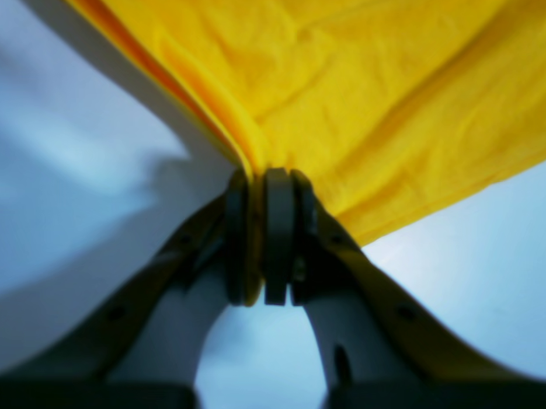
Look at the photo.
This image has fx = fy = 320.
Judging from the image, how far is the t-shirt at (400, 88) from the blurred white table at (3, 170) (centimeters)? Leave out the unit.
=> 15
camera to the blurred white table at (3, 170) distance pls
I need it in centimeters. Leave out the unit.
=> 11
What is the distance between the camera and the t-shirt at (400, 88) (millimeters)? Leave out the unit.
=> 126
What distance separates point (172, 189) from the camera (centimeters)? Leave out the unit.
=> 12
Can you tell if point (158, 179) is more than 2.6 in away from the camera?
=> yes
